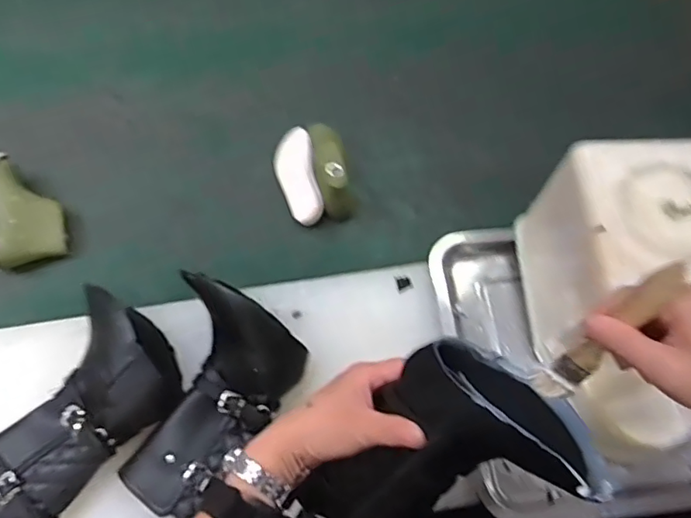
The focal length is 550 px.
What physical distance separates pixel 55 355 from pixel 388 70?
0.55 metres

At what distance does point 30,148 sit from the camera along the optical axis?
0.75m

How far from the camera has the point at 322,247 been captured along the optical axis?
675 mm

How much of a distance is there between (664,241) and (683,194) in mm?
51

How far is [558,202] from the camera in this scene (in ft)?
1.65

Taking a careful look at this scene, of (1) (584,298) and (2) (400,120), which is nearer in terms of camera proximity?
(1) (584,298)

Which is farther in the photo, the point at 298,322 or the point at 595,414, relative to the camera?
the point at 298,322

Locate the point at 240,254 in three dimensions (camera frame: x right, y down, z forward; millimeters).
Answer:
(-127, -5, 678)

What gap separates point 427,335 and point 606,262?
18.9cm

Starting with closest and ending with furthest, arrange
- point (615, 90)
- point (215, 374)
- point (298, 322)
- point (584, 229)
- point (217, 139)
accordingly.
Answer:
point (584, 229), point (215, 374), point (298, 322), point (217, 139), point (615, 90)

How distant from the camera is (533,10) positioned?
3.339 ft

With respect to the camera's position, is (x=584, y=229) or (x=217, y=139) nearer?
(x=584, y=229)

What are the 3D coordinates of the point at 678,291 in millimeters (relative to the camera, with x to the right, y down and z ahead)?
(194, 19, 320)

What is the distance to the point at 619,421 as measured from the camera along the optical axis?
48.3 cm

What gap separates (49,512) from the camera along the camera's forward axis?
473mm

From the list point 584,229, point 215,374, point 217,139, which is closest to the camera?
point 584,229

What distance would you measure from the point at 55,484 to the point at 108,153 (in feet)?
1.46

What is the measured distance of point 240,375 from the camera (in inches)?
19.64

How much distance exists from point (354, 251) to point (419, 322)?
0.478ft

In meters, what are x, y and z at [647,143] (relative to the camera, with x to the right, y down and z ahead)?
(0.253, -0.097, 0.458)

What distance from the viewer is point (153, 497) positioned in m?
0.47

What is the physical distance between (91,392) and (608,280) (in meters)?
0.45

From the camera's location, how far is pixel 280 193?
70.1 cm
